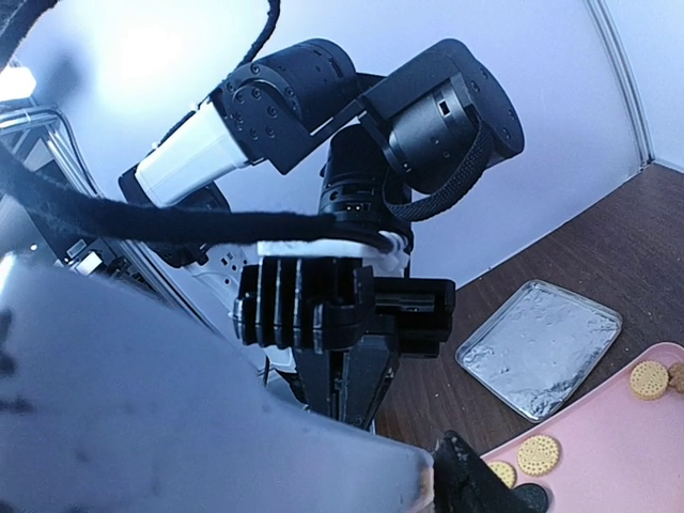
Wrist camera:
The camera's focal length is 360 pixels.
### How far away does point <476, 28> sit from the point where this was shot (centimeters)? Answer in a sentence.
The range from the camera to point <476, 28> is 49.8 centimeters.

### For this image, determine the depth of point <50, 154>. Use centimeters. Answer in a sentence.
Relative to the camera, point <50, 154> sits at a depth of 54.0 centimeters.

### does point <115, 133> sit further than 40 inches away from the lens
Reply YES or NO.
NO.

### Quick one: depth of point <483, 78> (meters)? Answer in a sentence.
The distance from the camera to point <483, 78> is 0.158 meters.

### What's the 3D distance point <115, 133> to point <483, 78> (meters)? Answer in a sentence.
The real-world distance between point <115, 133> and point <483, 78> is approximately 0.650 meters.

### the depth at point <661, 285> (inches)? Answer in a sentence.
Point <661, 285> has a depth from the camera of 14.3 inches.

